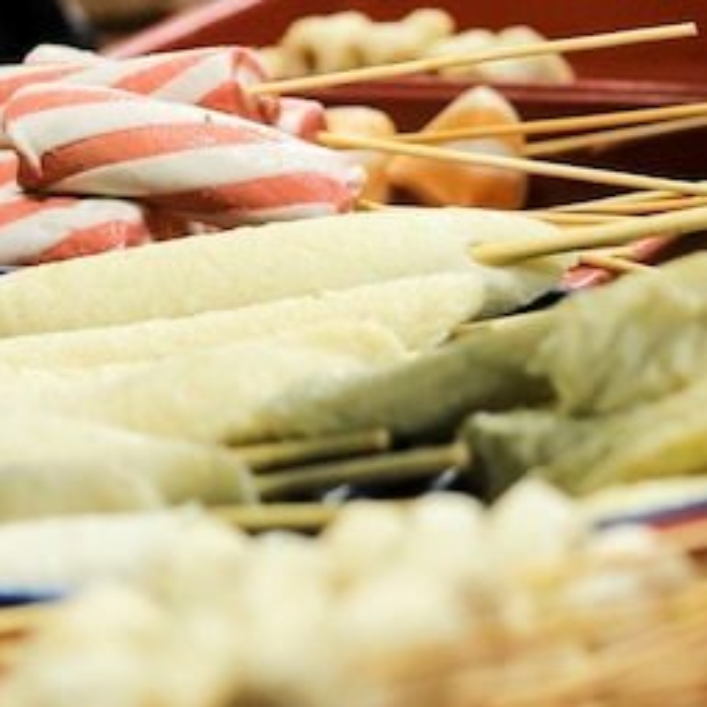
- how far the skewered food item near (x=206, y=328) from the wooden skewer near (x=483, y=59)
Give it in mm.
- roughly 195 mm
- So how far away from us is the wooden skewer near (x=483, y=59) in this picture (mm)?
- roughly 1053 mm
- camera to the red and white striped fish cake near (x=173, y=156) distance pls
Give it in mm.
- roughly 971 mm
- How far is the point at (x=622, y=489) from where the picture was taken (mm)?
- roughly 788 mm
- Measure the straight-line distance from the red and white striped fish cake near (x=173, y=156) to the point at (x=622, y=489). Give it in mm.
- roughly 214 mm
